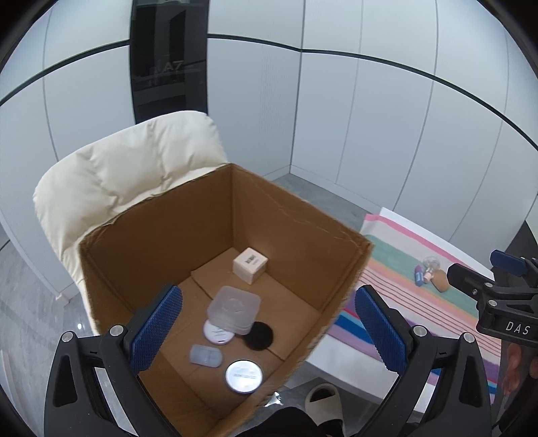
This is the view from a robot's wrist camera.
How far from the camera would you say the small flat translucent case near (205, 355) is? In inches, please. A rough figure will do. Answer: 11
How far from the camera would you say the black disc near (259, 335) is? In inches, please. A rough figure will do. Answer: 13
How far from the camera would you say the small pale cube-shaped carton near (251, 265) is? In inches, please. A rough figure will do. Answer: 16
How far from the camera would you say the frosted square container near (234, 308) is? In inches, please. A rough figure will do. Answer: 13
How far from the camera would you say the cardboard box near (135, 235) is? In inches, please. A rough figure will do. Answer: 10
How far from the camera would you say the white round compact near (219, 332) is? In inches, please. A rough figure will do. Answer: 13
